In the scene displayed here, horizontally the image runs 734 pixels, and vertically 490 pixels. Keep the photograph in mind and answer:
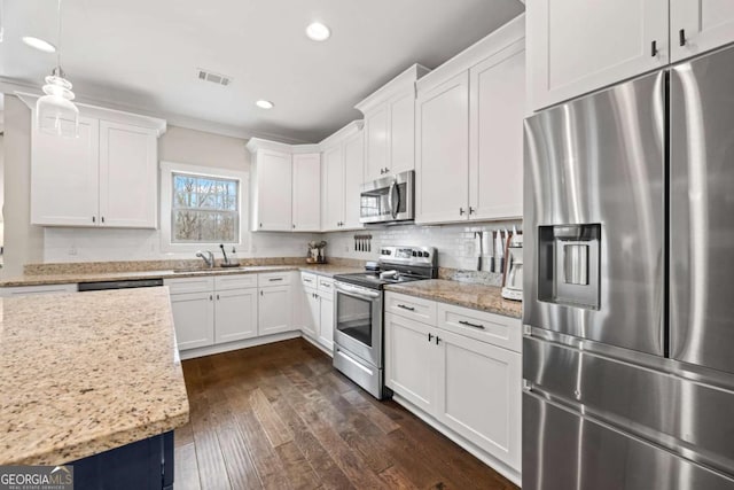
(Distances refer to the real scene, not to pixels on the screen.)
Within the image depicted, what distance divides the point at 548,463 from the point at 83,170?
4230mm

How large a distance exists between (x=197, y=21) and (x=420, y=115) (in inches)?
66.5

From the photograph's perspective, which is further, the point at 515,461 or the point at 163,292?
the point at 163,292

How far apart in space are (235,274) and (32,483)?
3.12 metres

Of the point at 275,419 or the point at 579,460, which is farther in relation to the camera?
the point at 275,419

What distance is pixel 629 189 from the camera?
1087 millimetres

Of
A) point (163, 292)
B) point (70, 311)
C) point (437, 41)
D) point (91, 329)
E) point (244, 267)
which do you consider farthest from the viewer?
point (244, 267)

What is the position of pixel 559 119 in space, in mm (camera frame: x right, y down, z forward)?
(805, -524, 1286)

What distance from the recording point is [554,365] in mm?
1299

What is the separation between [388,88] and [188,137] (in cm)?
257

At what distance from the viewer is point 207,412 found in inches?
87.6

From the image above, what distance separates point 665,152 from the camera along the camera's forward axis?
3.33ft

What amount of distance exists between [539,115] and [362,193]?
1945 millimetres

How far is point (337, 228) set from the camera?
3.79m

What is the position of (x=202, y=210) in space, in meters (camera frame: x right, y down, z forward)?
(-2.10, -0.44, 3.91)

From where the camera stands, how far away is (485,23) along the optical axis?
2096 mm

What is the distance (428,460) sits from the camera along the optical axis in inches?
69.1

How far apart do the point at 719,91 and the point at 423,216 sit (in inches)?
65.8

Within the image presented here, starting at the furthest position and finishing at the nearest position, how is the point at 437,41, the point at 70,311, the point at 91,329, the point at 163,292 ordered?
the point at 437,41
the point at 163,292
the point at 70,311
the point at 91,329

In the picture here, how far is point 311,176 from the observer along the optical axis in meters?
4.11

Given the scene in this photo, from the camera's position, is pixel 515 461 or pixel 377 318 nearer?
pixel 515 461

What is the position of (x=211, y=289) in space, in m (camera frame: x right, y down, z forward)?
(-1.67, 0.48, 3.29)

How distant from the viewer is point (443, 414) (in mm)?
1910
